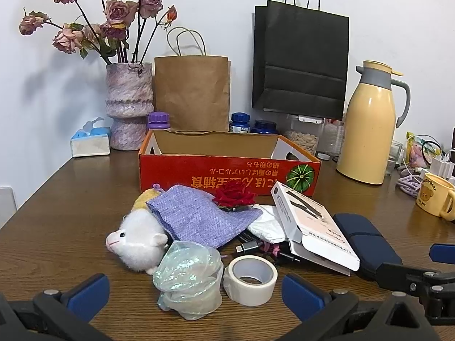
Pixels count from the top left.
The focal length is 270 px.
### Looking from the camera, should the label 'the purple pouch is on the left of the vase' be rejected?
Yes.

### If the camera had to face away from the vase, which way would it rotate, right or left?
Right.

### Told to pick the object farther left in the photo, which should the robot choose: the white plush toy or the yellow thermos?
The white plush toy.

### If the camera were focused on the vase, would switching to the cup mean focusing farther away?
No.

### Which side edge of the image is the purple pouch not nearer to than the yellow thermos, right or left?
Right.

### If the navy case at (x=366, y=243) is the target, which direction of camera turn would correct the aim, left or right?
Right.

